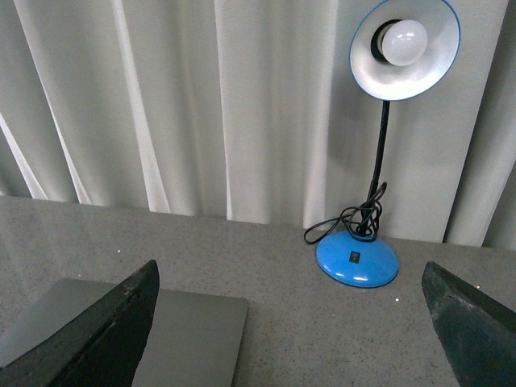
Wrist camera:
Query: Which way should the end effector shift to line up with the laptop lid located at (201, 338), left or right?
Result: Left
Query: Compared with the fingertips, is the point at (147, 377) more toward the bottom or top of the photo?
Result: Bottom
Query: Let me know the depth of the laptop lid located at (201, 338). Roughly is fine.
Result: 42cm
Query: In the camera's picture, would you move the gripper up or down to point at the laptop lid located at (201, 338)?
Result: Down
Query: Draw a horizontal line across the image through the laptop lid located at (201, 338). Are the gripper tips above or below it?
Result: Above
